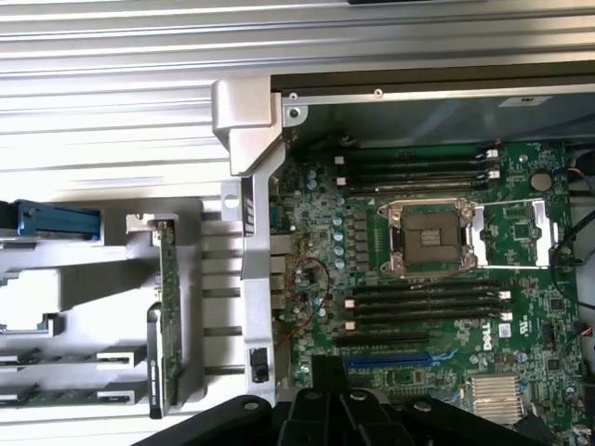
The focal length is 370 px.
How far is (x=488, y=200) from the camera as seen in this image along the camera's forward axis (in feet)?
1.195

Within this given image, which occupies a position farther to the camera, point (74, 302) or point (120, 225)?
point (120, 225)

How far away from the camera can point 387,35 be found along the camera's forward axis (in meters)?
0.381

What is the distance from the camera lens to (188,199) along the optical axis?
0.382 m

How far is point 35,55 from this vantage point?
394 mm

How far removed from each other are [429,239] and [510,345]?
0.434 feet

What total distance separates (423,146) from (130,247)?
31.4 centimetres

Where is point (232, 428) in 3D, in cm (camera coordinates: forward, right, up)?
(9.2, -1.6, -5.1)

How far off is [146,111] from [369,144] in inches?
9.39

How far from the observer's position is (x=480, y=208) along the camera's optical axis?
13.77 inches

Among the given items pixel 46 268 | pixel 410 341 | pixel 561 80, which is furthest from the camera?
pixel 410 341

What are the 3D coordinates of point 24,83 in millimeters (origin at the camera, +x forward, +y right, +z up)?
(392, -295, 156)

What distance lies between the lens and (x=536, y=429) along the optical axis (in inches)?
12.05

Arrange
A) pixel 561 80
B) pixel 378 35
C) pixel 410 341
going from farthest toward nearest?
pixel 378 35 → pixel 410 341 → pixel 561 80

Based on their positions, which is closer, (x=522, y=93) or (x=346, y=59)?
(x=522, y=93)

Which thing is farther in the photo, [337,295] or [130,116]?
[130,116]

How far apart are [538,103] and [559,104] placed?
17 millimetres

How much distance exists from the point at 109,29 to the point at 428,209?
389 mm

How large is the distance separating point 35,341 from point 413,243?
1.293 feet

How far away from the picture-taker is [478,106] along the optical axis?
0.796 ft

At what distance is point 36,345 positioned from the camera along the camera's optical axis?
1.211 ft

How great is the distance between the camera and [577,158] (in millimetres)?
352

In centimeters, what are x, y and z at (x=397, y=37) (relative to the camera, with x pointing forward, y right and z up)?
(38.1, 10.6, 19.9)
